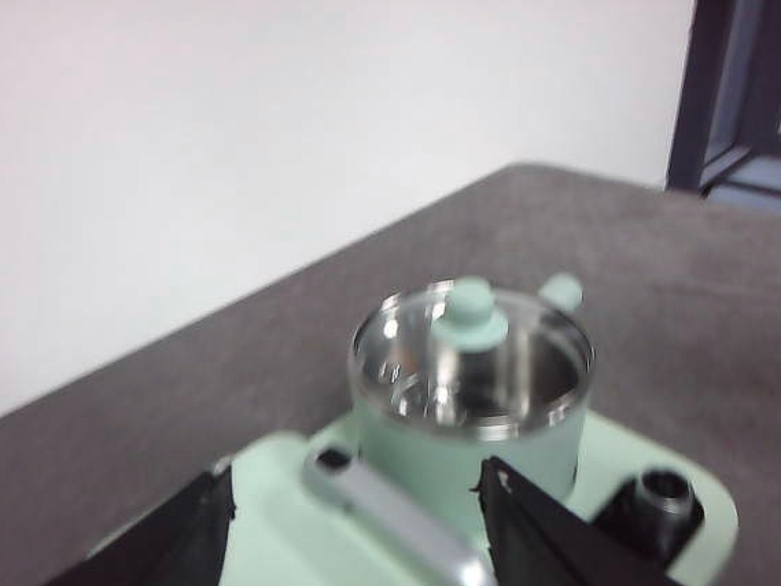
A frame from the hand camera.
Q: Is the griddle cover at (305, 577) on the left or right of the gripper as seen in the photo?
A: left
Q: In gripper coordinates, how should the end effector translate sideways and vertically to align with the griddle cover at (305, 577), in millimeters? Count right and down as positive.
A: -29, 179
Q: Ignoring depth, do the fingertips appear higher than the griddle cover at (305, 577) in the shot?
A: yes
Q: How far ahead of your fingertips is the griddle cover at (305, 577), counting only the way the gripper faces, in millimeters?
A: 172
